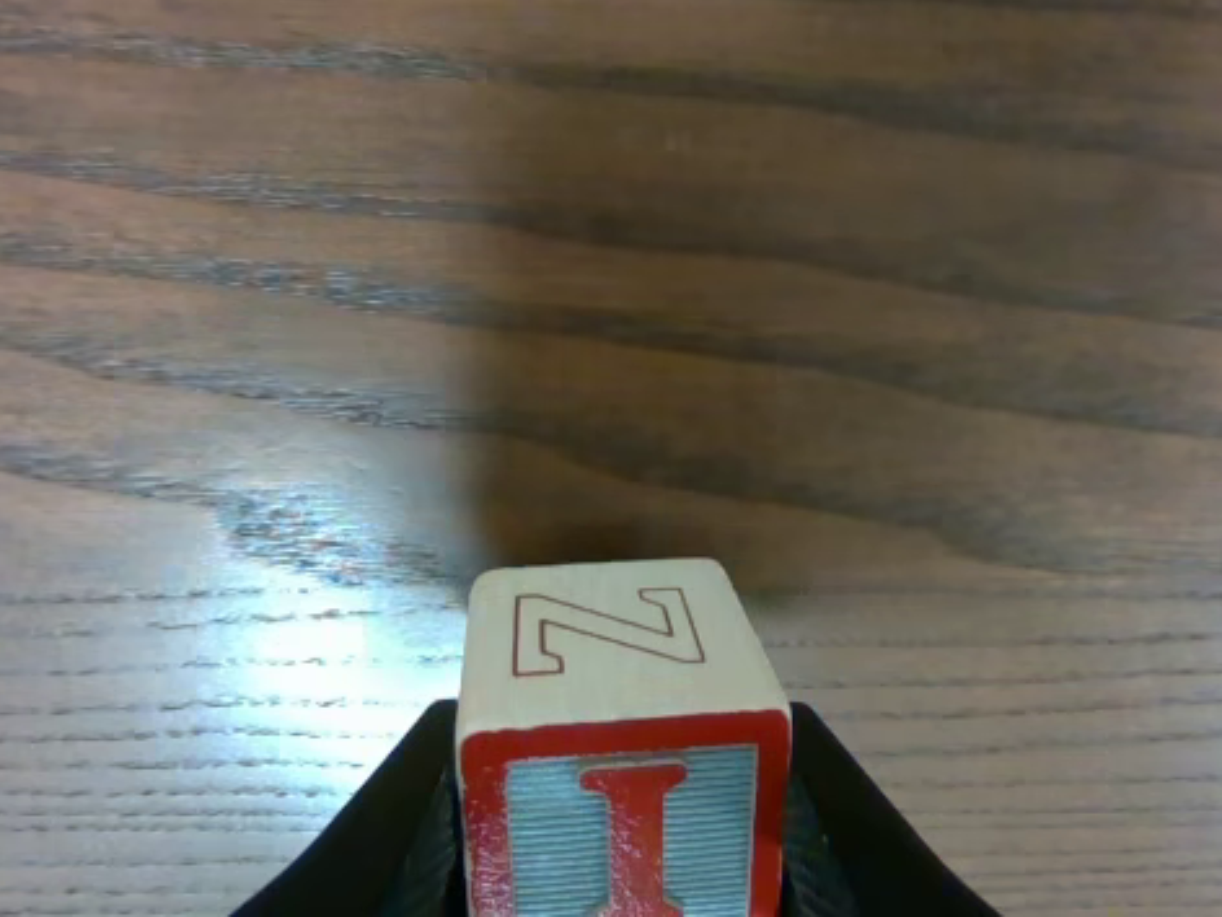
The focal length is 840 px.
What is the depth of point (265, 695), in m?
0.115
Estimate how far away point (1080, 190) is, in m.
0.101
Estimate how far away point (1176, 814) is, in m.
0.125
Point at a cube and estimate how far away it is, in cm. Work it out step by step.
Position in the image: (625, 708)
Edge pixels: (456, 738), (790, 738)
Apparent size = 790 − 456 = 334 px
True size ≈ 3.0 cm
Distance from the camera = focal length × true size / apparent size = 840 × 3.0 / 334 = 7.5 cm
